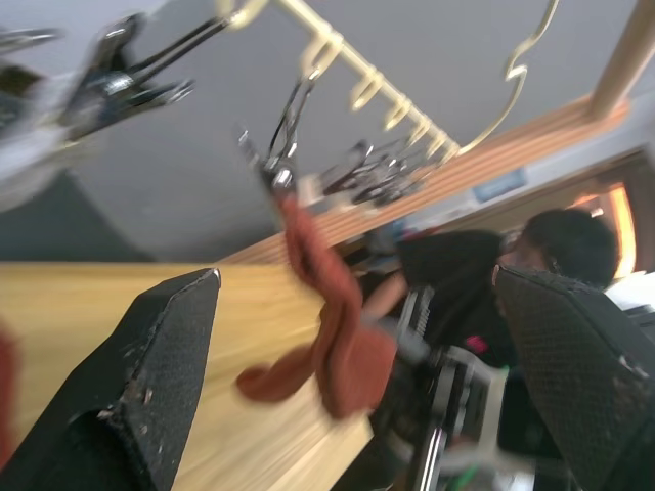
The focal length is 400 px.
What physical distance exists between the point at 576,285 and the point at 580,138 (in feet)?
1.603

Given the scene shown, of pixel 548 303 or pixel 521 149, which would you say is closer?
pixel 548 303

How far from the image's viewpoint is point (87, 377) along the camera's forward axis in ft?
0.202

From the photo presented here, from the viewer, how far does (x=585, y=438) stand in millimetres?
69

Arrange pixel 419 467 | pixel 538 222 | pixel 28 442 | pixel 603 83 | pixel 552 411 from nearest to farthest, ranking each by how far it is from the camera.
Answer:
pixel 28 442 < pixel 552 411 < pixel 419 467 < pixel 603 83 < pixel 538 222

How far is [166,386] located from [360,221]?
53.9cm

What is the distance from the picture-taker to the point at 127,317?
7.3 cm

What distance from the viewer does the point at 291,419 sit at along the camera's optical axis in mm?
469

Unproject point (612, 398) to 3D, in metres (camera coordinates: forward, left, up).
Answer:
(0.063, -0.046, -0.025)

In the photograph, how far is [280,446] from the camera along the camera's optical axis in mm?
437

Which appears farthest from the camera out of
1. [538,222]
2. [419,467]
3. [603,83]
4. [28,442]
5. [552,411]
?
[538,222]

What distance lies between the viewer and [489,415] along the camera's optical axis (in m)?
0.204

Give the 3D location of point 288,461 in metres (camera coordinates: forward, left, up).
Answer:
(0.439, 0.041, -0.243)

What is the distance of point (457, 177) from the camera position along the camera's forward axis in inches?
21.51

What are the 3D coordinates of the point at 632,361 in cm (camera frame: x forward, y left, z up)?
(6.1, -4.7, -1.9)

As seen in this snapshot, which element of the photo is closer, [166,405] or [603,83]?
[166,405]

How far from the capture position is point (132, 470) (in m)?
0.061

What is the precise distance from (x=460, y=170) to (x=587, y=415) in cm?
50.7

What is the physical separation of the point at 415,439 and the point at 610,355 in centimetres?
16.8

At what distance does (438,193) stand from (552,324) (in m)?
0.503

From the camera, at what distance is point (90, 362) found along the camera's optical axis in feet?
0.210

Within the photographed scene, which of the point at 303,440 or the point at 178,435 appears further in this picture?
the point at 303,440
